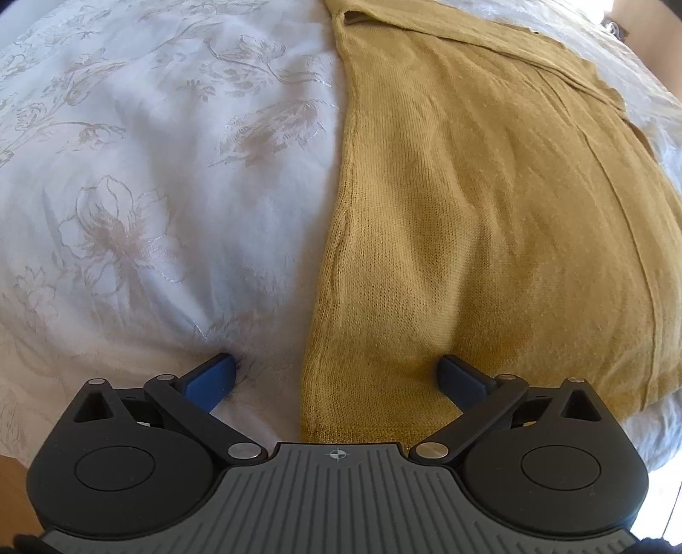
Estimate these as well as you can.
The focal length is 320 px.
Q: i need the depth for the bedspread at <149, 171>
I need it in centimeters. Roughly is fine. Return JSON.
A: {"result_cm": 12}
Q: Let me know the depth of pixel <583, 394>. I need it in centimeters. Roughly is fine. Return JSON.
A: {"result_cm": 7}
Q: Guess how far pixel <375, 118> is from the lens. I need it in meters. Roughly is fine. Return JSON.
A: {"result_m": 0.14}
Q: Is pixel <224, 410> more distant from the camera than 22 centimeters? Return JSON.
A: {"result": false}
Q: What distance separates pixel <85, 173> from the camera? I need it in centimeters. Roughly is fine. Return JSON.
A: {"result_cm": 11}
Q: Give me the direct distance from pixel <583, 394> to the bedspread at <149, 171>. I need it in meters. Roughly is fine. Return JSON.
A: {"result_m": 0.19}
